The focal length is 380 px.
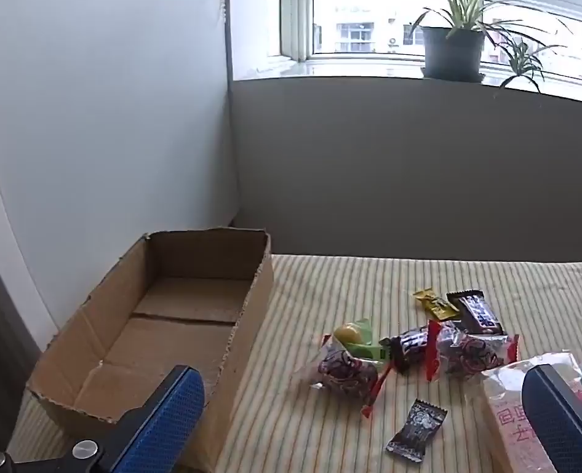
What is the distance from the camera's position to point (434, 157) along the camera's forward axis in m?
0.788

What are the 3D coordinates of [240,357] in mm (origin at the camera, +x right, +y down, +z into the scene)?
(-45, 99, 302)

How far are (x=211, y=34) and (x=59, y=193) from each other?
49.2 centimetres

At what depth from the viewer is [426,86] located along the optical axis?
0.721 meters

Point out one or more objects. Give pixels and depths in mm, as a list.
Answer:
- open cardboard box [242, 334]: 303 mm
- dark bar [476, 312]: 331 mm
- yellow packet [431, 302]: 367 mm
- dark candy [416, 430]: 238 mm
- yellow-green sweet [353, 334]: 334 mm
- striped cloth [556, 316]: 328 mm

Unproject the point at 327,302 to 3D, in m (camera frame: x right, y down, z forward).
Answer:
(0.038, 0.071, 0.398)

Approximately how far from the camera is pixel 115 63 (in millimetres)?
435

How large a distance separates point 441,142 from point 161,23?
0.616 metres

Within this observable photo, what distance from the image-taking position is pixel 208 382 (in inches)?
12.19

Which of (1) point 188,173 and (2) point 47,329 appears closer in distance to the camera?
(2) point 47,329

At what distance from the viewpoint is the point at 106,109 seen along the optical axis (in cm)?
43.3

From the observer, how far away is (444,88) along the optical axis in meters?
0.713

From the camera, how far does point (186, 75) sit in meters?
0.625

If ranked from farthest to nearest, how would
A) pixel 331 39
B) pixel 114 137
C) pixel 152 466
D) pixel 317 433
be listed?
pixel 331 39, pixel 114 137, pixel 317 433, pixel 152 466

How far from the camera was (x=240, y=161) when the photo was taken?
89.3 centimetres

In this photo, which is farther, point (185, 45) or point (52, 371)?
point (185, 45)

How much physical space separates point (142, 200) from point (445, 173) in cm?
63.3

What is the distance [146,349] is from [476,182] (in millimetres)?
758
